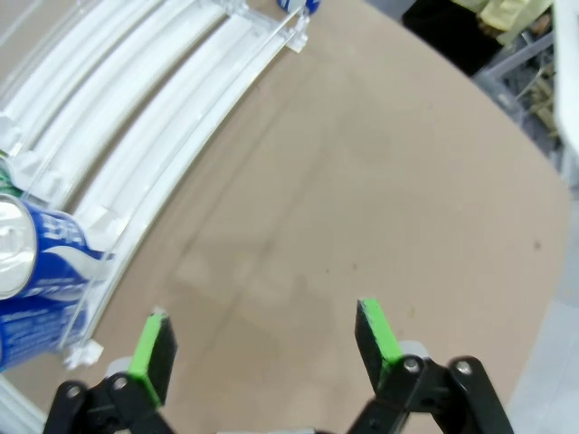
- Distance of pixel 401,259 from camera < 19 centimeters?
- No.
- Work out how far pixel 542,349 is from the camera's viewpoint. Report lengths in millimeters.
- Around 265 millimeters.
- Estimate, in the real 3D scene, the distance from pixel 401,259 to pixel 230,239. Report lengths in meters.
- Around 0.154 meters.
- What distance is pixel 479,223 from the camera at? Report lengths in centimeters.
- Around 28.9 centimeters.
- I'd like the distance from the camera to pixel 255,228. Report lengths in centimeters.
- Around 28.6 centimeters.
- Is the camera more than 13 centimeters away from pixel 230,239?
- Yes.
